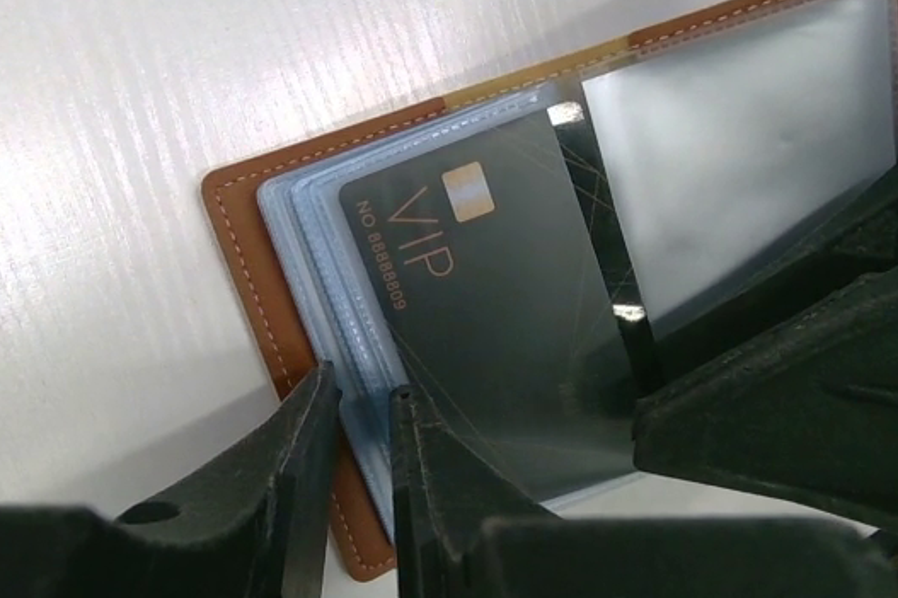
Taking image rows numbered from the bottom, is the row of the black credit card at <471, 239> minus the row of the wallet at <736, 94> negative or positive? negative
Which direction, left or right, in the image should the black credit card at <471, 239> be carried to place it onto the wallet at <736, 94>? right
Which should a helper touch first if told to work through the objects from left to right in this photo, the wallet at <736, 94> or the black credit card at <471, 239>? the black credit card
